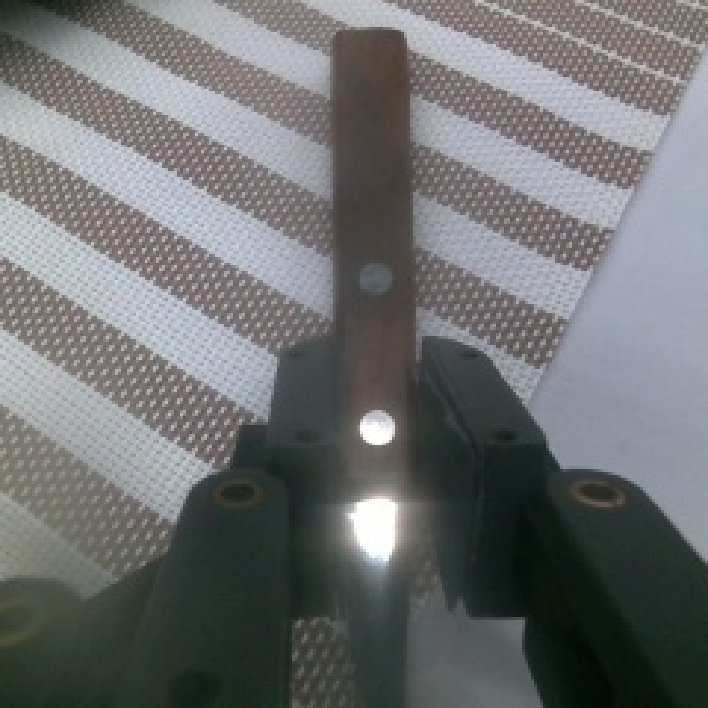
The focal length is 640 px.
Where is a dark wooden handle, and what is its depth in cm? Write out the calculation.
Position in the image: (376, 293)
Opposite edges: (338, 263), (412, 261)
Size in the image = sqrt((412 - 338)^2 + (263 - 261)^2) = 74 px
Real size ≈ 1.1 cm
Depth = focal length * real size / size in the image = 640 * 1.1 / 74 = 9.5 cm
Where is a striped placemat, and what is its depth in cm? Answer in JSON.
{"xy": [16, 181], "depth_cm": 13.0}
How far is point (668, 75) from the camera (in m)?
0.141
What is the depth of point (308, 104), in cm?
13.8
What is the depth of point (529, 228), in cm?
12.6
